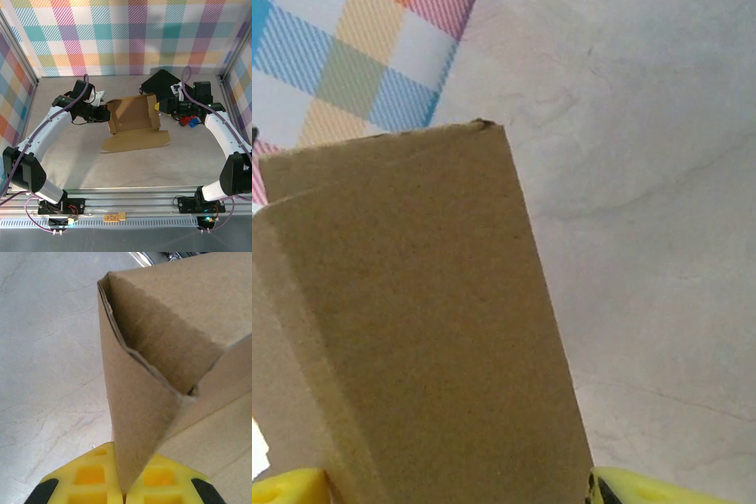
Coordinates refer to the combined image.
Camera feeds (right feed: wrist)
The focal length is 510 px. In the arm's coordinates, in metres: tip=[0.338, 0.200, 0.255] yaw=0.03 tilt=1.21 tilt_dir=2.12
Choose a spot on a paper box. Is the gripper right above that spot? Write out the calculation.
Paper box: pixel (416, 341)
Going straight down, the gripper lands at: (455, 494)
Gap right in the picture ≈ 0.016 m (measured in the arm's xy plane; from this camera angle, the point appears left of the landing spot)
Gap up in the picture ≈ 0.020 m
Picture right, in the arm's axes = (cos(yaw), sin(yaw)) = (cos(0.03), sin(0.03)) = (1.000, 0.030)
Picture up, in the arm's axes = (-sin(yaw), cos(yaw)) = (-0.030, 1.000)
Move = gap right × picture right + gap up × picture up = 0.016 × (1.000, 0.030) + 0.020 × (-0.030, 1.000) = (0.015, 0.020) m
New position = tip + move = (0.338, 0.200) + (0.015, 0.020) = (0.353, 0.220) m
Length of the move = √(0.015² + 0.020²) = 0.025 m
Lined up (within 0.02 m)? 0.025 ≥ 0.02, so no
